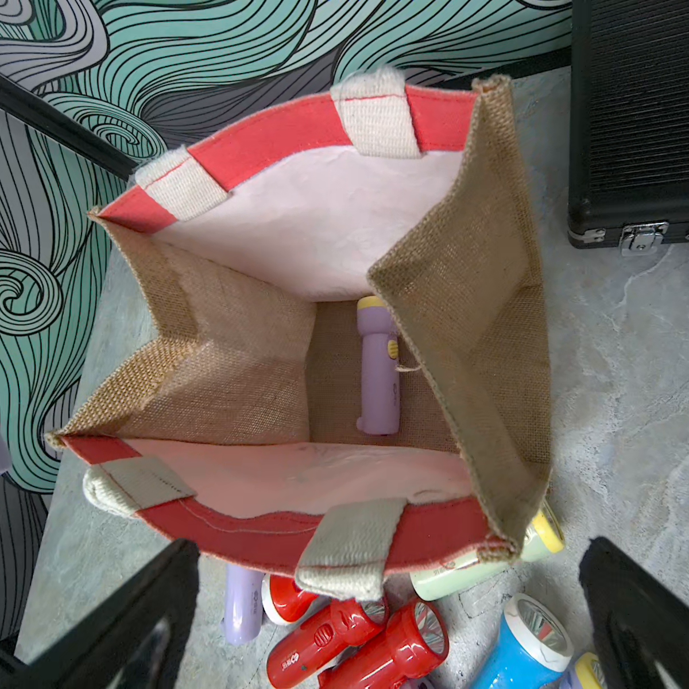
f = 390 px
Operator: In which direction and by how much should the end effector translate sideways to align with the lilac flashlight seen at [377, 422]?
Robot: About 4 mm left.
Operator: In this wrist-cam shot, is the red flashlight seen at [346, 623] right of the fingers?
Robot: No
Operator: From the fingertips, how far forward (along the gripper axis) is the red flashlight seen at [346, 623]?
Robot: Something like 129 mm.
Operator: How much higher or lower than the tool line is the red flashlight seen at [346, 623], as seen by the wrist camera?
Robot: Around 256 mm down, I think.
